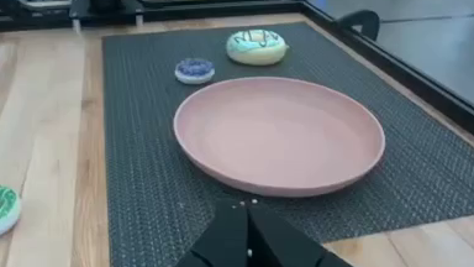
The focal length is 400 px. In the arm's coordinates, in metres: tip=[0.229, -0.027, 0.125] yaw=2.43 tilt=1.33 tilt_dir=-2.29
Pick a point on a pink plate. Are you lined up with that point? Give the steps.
Pink plate: pixel (277, 134)
Where the gripper would land if it went straight down: below the picture
Error right in the picture ≈ 0.067 m
Error up in the picture ≈ 0.262 m
Picture right, in the arm's axes = (cos(yaw), sin(yaw)) = (cos(2.43), sin(2.43)) = (-0.757, 0.653)
Picture up, in the arm's axes = (-sin(yaw), cos(yaw)) = (-0.653, -0.757)
Move = error right × picture right + error up × picture up = 0.067 × (-0.757, 0.653) + 0.262 × (-0.653, -0.757) = (-0.222, -0.155) m
Goal = tip + move = (0.229, -0.027) + (-0.222, -0.155) = (0.007, -0.182) m
Length of the move = √((-0.222)² + (-0.155)²) = 0.271 m
Lined up (within 0.02 m)? 0.271 ≥ 0.02, so no
